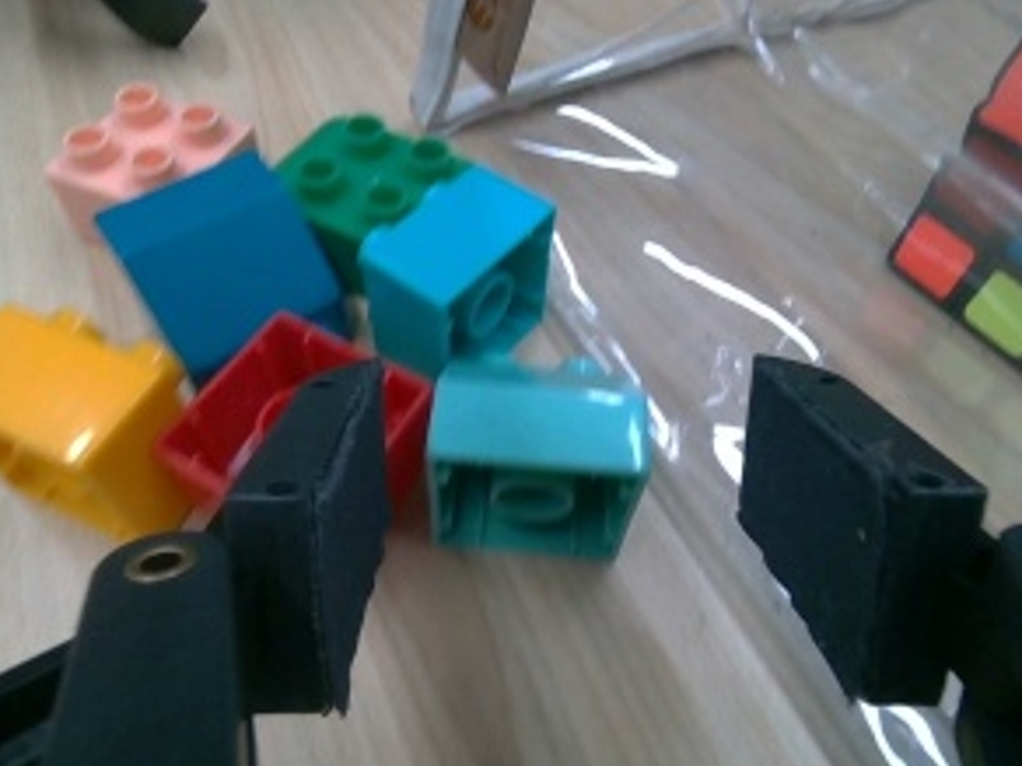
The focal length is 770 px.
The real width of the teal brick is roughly 31 mm.
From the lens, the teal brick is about 107 mm away.
